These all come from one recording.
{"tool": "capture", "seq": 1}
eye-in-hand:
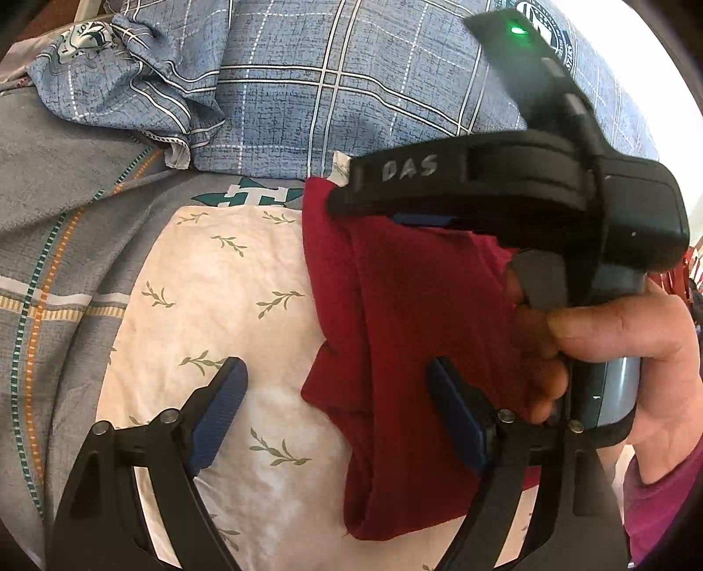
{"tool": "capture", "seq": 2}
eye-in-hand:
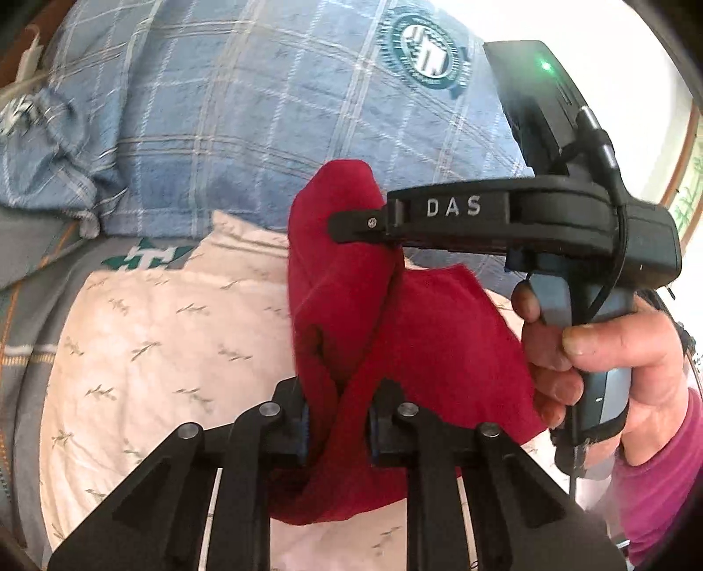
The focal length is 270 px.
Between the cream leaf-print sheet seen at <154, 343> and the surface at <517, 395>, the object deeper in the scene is the surface at <517, 395>.
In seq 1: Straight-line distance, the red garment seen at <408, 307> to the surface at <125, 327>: fifteen centimetres.
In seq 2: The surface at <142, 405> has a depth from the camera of thirteen centimetres.
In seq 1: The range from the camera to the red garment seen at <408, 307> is twelve centimetres.
